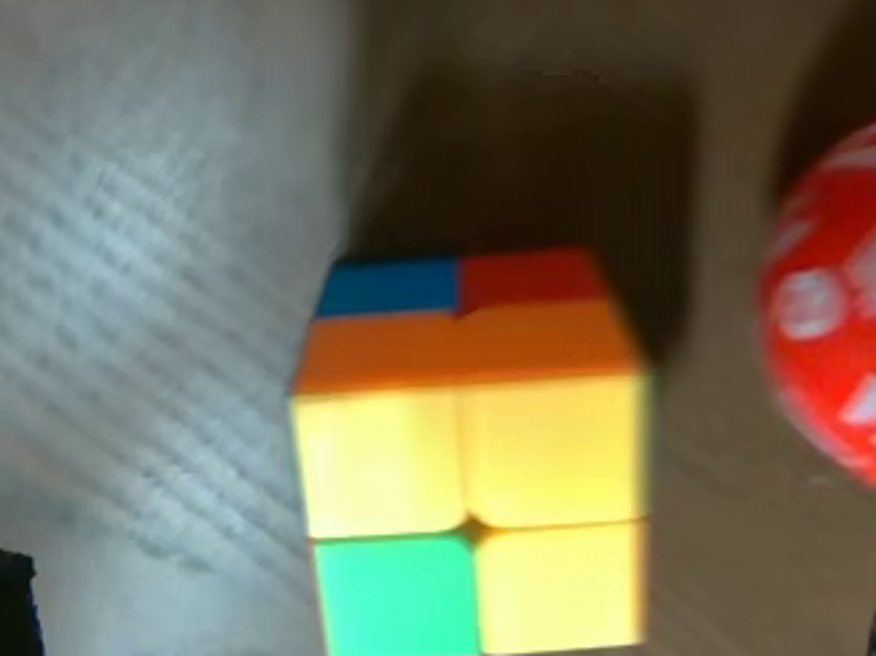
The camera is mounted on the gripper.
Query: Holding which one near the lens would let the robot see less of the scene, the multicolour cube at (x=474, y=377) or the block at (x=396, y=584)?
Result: the multicolour cube
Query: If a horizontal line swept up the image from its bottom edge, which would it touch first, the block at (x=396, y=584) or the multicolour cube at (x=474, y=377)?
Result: the block
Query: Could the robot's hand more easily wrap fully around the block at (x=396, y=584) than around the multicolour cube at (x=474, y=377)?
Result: yes
